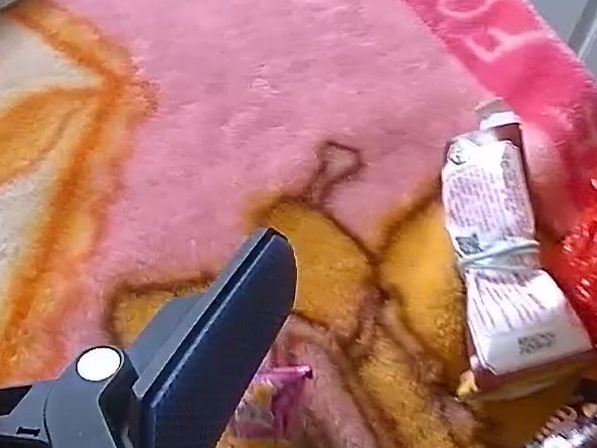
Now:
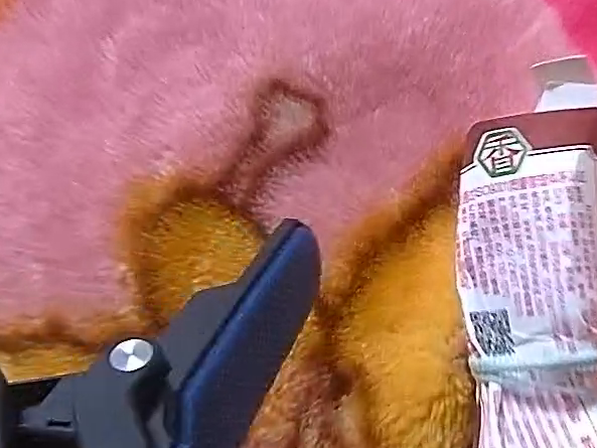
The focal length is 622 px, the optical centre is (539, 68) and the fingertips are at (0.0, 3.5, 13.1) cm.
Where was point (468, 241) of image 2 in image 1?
[450, 202]
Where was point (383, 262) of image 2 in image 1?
[403, 231]
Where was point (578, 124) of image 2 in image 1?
[502, 131]
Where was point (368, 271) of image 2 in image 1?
[395, 236]
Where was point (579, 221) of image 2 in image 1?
[508, 177]
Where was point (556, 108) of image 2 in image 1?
[489, 126]
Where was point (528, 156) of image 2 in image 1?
[475, 150]
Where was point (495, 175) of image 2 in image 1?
[460, 164]
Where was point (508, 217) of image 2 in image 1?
[469, 183]
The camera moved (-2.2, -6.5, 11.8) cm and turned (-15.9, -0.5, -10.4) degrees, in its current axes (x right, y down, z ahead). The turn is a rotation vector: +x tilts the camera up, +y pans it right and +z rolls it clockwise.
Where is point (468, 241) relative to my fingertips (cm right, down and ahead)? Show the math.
Same point in image 1: (450, 202)
Lens distortion: small
Without the rotation = (450, 202) rotated by (15.9, 0.5, 10.4) degrees = (450, 11)
Parallax in y = 11 - 241 = -230 px
Pixels from centre = 11 - 68 = -57 px
Depth = (focal length * move down - pixels from centre * move ahead) / parallax = (622 * (-6.5) - (-57) * 11.8) / (-230) = (-4043 - (-672.6)) / (-230) = -3370.4 / (-230) = 14.7 cm
Right of the camera = (x - centre x) * depth / focal length = (468 - 539) * 14.7 / 622 = -1.7 cm
Down from the camera = (y - centre y) * depth / focal length = (241 - 68) * 14.7 / 622 = 4.1 cm
From the fingertips = (right, down, depth) - fingertips = (-1.7, 4.1, 14.7) - (0.0, 3.5, 13.1) = (-1.7, 0.6, 1.6) cm
Between the fingers? maybe
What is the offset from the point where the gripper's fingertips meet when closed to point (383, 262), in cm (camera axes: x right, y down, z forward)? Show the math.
Same point in image 1: (403, 231)
Lens distortion: noticeable, but triangulation still works here
Without the rotation = (403, 231) rotated by (15.9, 0.5, 10.4) degrees = (401, 30)
Parallax in y = 30 - 262 = -232 px
Pixels from centre = 30 - 68 = -38 px
Depth = (focal length * move down - pixels from centre * move ahead) / parallax = (622 * (-6.5) - (-38) * 11.8) / (-232) = (-4043 - (-448.4)) / (-232) = -3594.6 / (-232) = 15.5 cm
Right of the camera ~ -4.1 cm
Down from the camera ~ 5.1 cm
From the fingertips = (right, down, depth) - fingertips = (-4.1, 5.1, 15.5) - (0.0, 3.5, 13.1) = (-4.1, 1.6, 2.4) cm
Between the fingers? no
